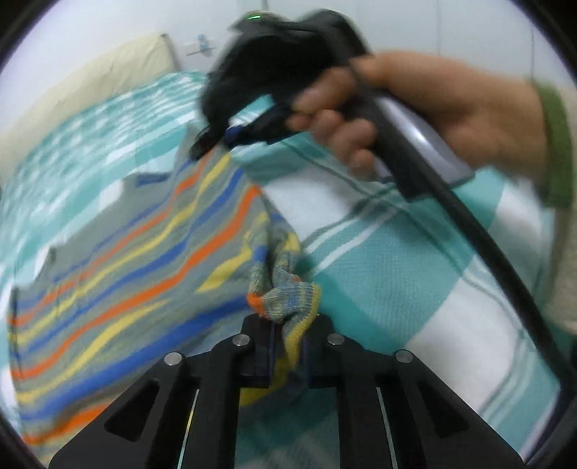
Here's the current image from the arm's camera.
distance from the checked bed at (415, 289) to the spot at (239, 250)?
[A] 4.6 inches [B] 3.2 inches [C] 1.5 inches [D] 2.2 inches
A
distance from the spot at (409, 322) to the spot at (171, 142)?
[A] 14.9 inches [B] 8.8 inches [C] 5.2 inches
A
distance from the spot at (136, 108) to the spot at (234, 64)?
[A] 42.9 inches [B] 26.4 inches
A
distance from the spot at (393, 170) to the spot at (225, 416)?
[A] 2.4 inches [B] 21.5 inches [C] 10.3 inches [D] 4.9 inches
D
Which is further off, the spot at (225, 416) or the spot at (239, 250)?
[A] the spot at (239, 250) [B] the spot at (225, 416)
A
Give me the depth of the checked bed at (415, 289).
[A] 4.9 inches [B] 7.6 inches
A
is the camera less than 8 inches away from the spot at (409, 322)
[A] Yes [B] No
A
